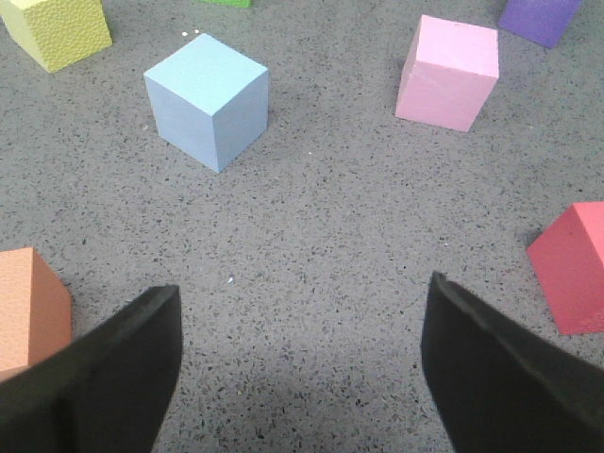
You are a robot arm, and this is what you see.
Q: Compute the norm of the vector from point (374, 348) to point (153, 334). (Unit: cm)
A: 20.8
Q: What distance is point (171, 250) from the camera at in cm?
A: 30.6
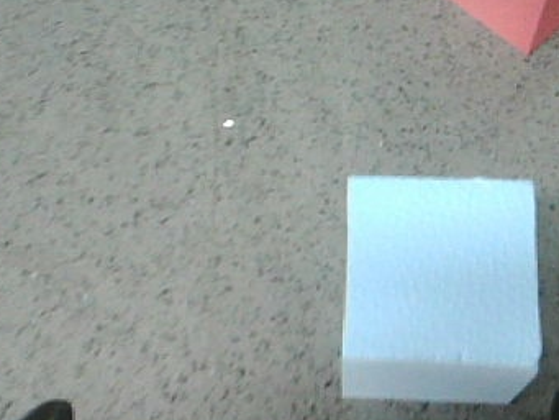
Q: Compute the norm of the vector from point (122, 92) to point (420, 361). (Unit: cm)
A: 18.7
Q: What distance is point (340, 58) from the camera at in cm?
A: 35.2
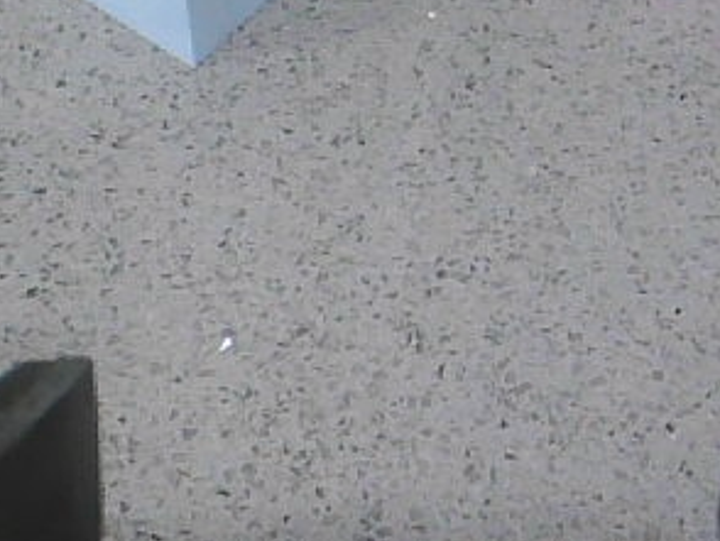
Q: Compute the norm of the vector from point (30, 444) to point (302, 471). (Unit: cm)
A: 19.2
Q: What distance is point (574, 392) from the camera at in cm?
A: 30.2
